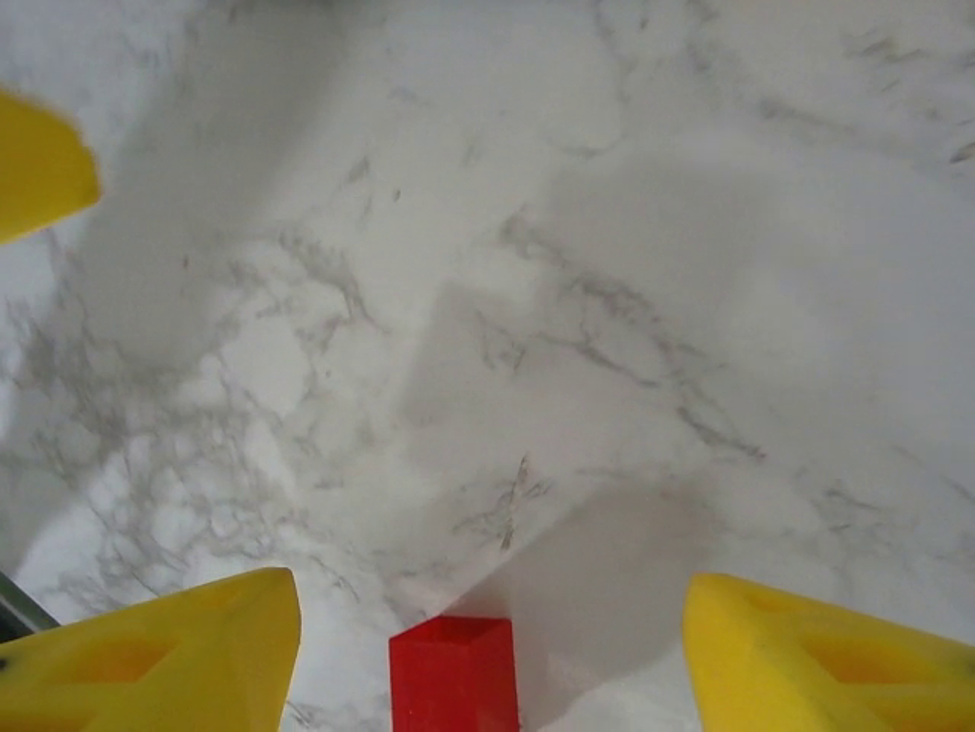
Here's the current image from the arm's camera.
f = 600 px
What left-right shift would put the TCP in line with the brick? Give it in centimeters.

left 1.2

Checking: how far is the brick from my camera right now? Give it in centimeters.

18.7

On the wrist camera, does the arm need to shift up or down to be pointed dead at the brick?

down

